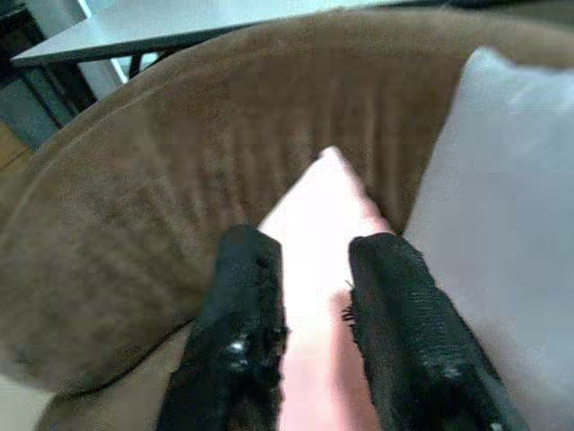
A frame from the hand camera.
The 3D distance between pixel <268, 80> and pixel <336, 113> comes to 9.3cm.
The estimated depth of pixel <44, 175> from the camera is 46.4cm.
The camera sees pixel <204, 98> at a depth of 45.3cm.
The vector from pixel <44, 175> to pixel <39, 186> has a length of 1.5cm.
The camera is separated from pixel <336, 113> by 40.2cm.
